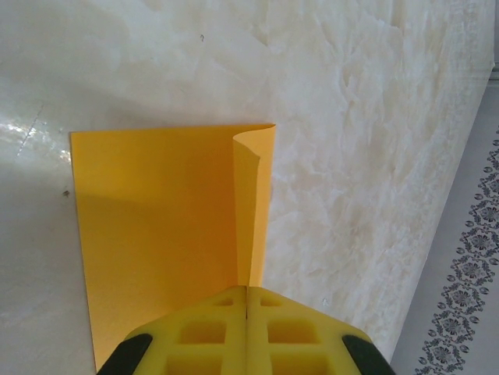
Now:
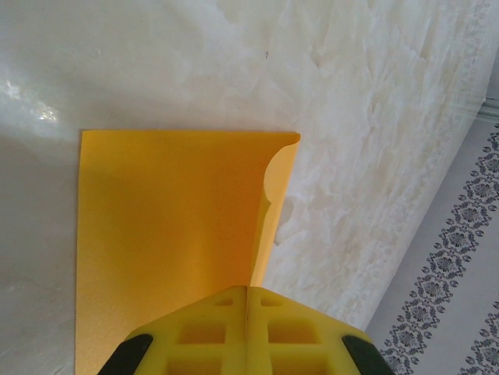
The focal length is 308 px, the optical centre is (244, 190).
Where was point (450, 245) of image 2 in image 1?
[483, 221]
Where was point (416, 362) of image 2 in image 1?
[466, 350]
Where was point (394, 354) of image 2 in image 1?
[440, 344]
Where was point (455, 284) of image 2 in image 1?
[495, 262]
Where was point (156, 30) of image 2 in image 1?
[76, 24]
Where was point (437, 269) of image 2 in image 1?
[473, 249]
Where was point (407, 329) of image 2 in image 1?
[450, 316]
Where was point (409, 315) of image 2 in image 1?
[450, 300]
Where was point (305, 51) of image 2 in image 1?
[246, 30]
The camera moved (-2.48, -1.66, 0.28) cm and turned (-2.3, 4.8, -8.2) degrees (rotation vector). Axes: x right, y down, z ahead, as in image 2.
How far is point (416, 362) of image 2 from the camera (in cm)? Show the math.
Match in image 1: (466, 350)
Lens distortion: small
With the camera's turn undone = (466, 350) rotated by (2.3, -4.8, 8.2) degrees = (403, 353)
Disparity in x = 403 - 416 = -13 px
Pixels from centre = 403 - 244 = 159 px
Depth = (focal length * move right - pixels from centre * move ahead) / disparity = (308 * (-2.48) - 159 * 0.28) / (-13) = (-763.84 - 44.52) / (-13) = -808.36 / (-13) = 62.2 cm
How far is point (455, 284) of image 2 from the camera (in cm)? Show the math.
Match in image 1: (495, 262)
Lens distortion: small
With the camera's turn undone = (495, 262) rotated by (2.3, -4.8, 8.2) degrees = (442, 276)
Disparity in x = 442 - 455 = -13 px
Pixels from centre = 442 - 244 = 198 px
Depth = (focal length * move right - pixels from centre * move ahead) / disparity = (308 * (-2.48) - 198 * 0.28) / (-13) = (-763.84 - 55.44) / (-13) = -819.28 / (-13) = 63.0 cm
